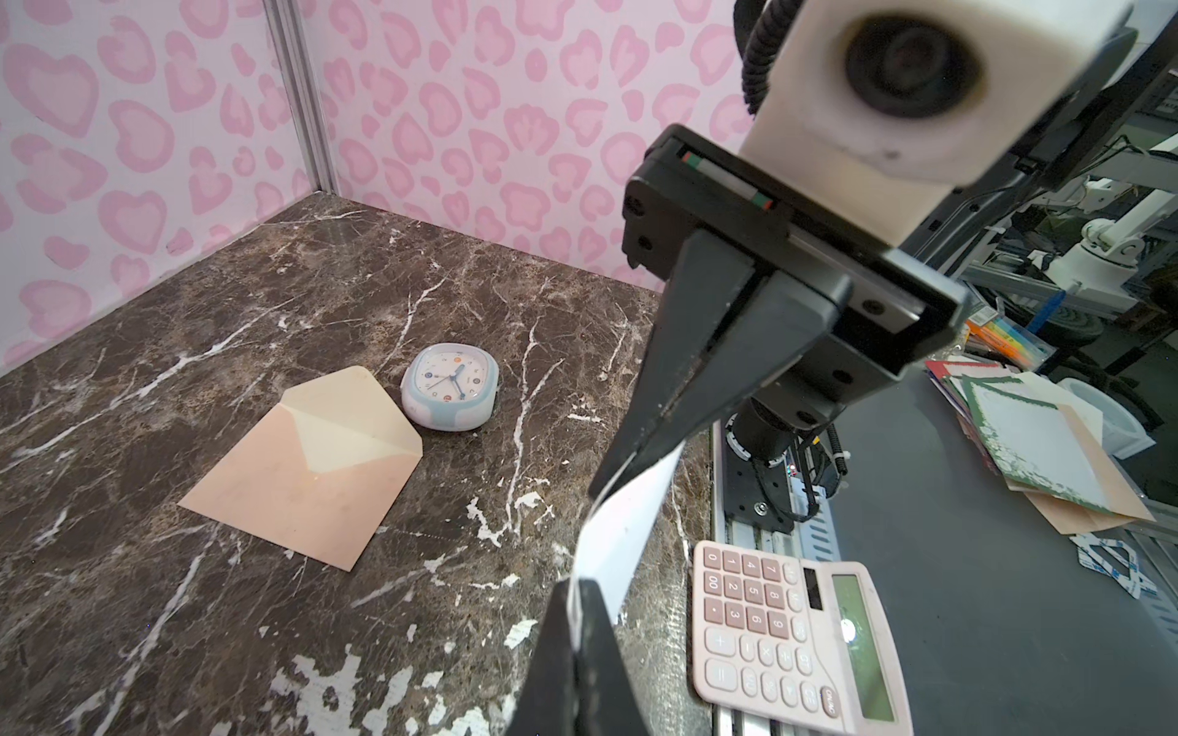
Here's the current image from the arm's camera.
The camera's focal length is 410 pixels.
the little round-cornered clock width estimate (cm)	9.7
